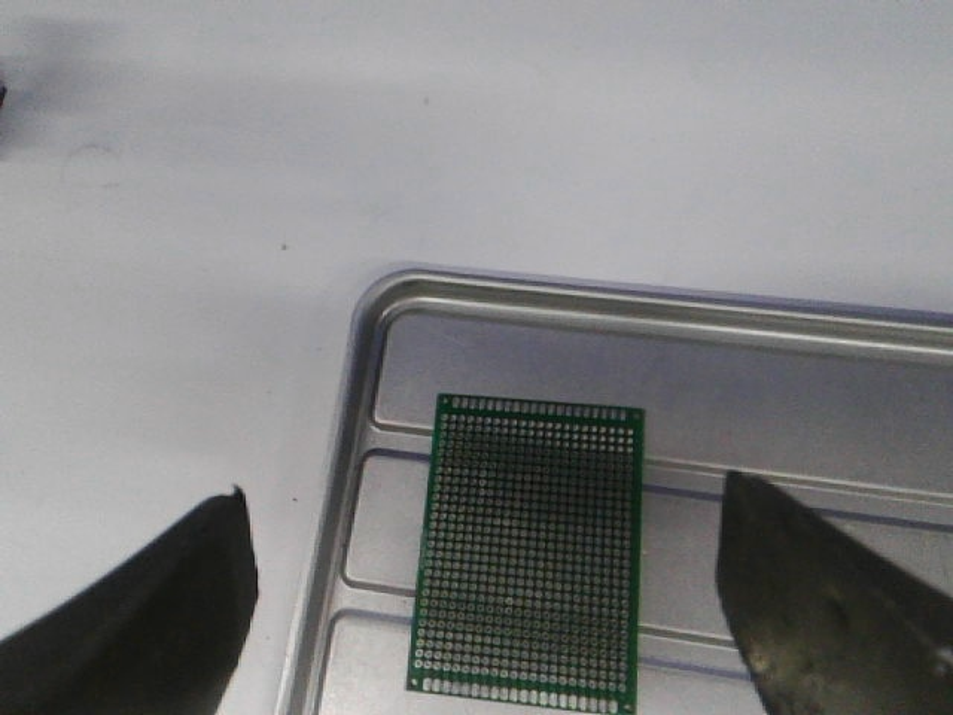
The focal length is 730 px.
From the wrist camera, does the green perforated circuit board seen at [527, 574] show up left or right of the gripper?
right
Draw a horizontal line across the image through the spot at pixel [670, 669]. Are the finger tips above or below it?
above
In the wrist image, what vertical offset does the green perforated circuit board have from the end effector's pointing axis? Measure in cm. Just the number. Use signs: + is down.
+5.9
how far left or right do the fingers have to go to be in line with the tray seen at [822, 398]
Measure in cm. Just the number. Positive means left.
-9.6
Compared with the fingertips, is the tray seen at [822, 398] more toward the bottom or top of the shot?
top
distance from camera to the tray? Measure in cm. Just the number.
21.0
